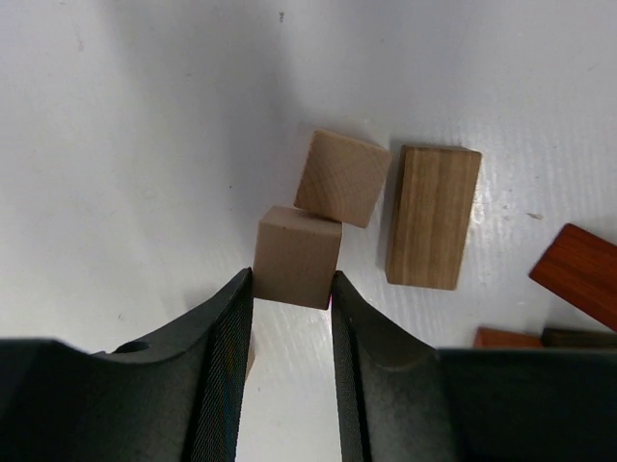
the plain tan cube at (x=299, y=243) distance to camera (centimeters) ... 13.4
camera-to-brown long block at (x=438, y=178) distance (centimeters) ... 15.2
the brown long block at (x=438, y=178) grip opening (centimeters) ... 3.0
